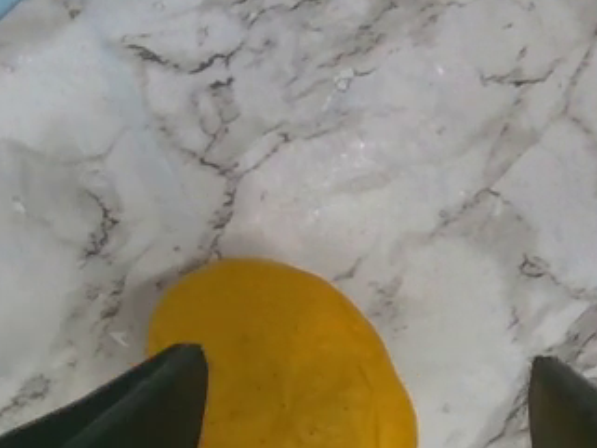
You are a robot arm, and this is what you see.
| pixel <553, 192> range from camera | 0.262 m |
| depth of pixel <305, 26> | 0.219 m |
| viewer distance to pixel <358, 25> | 0.224 m |
| pixel <186, 136> range from camera | 0.214 m |
| line length pixel <39, 144> to pixel <39, 175> | 0.008 m |
| sensor-to-pixel <39, 175> distance | 0.204 m |
| pixel <103, 350> camera range | 0.219 m |
